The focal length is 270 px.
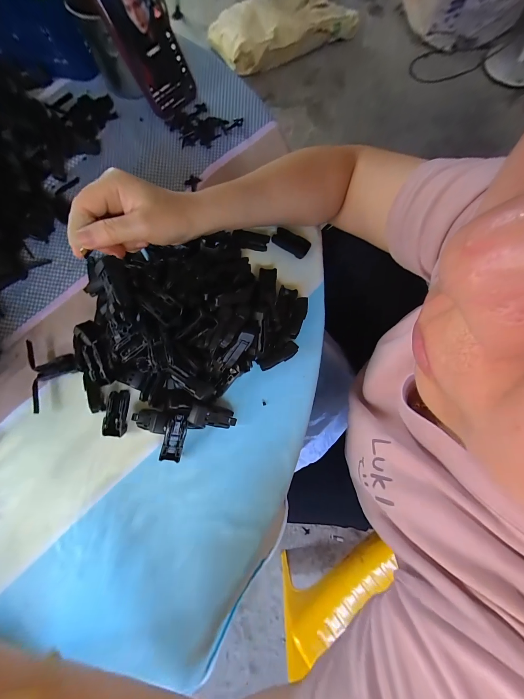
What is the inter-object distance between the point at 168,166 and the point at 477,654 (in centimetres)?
54.7

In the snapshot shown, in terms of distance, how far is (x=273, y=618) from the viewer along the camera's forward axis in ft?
3.04

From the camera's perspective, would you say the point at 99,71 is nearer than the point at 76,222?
No

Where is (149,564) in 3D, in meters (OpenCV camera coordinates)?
(-0.108, 0.207, 0.257)

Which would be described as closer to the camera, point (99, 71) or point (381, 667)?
point (381, 667)

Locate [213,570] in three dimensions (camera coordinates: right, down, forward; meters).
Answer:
(-0.046, 0.211, 0.255)

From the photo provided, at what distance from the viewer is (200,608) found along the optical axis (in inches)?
9.74

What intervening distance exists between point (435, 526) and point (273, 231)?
1.072 feet

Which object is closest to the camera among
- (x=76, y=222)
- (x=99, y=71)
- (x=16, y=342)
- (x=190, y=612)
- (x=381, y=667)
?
(x=381, y=667)

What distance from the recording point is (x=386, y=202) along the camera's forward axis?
0.942ft

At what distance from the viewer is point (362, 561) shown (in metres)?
0.61

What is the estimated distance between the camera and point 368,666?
0.16 metres

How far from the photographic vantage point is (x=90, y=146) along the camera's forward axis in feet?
1.27

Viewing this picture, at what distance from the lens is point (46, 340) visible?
0.32 metres

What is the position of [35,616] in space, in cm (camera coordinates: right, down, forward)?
(-21.0, 24.9, 24.8)

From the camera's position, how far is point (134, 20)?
13.28 inches

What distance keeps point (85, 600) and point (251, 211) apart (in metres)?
0.41

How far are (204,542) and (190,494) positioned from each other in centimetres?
4.5

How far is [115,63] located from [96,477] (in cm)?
54.8

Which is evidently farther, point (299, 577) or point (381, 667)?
point (299, 577)

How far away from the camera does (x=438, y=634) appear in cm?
14.3

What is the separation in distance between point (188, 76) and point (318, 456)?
61.9 centimetres

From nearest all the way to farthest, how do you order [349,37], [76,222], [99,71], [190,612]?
[76,222] < [190,612] < [99,71] < [349,37]
